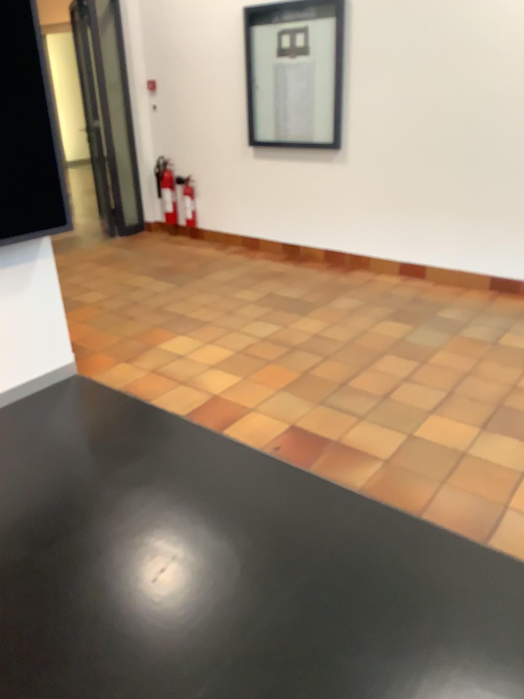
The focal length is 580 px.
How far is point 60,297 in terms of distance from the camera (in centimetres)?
441

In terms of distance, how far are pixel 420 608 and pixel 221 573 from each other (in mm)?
643

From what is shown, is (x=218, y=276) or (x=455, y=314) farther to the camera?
(x=218, y=276)

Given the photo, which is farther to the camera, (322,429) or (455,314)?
(455,314)

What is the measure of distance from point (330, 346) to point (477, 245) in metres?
1.70

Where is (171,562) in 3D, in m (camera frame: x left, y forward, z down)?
(0.30, 1.97, 0.76)

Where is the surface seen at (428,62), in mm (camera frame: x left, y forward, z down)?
(-1221, 4195, -2031)

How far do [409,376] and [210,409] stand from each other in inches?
44.1

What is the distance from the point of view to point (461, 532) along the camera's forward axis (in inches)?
81.3

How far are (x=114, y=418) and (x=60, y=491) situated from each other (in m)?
0.57

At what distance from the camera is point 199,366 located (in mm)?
3357

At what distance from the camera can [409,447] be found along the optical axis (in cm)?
256

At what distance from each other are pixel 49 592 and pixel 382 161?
3.97m

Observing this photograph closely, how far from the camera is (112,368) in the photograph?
3.34 m

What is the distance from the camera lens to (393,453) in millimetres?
2529

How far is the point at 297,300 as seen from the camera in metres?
4.33

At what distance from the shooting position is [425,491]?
2.29 metres

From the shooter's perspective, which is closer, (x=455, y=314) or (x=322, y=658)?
(x=322, y=658)

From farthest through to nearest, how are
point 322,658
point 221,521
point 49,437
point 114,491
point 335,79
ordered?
point 335,79 → point 49,437 → point 114,491 → point 221,521 → point 322,658

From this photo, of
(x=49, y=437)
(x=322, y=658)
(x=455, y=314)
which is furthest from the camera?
(x=455, y=314)

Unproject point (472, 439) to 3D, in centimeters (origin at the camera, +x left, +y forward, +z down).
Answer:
(-95, 259, 44)

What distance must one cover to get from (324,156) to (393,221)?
0.84 m

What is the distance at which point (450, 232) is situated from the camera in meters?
4.53
